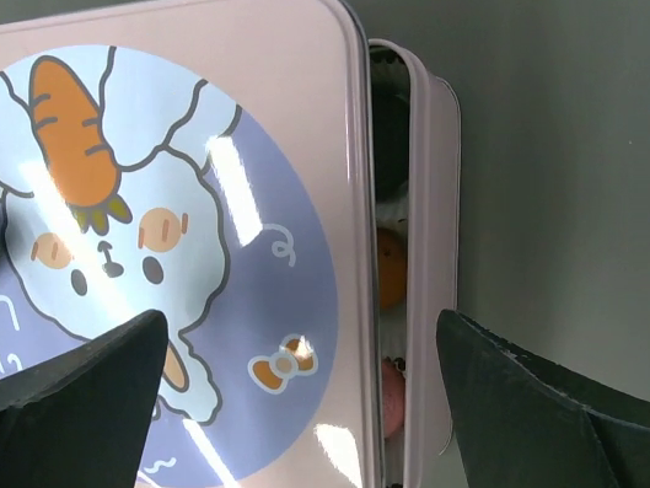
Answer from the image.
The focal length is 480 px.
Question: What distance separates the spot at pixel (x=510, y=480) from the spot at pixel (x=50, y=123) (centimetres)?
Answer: 16.4

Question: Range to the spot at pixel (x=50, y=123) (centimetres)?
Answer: 15.3

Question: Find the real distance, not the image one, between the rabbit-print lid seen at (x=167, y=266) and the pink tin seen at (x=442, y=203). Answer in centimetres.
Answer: 10.0

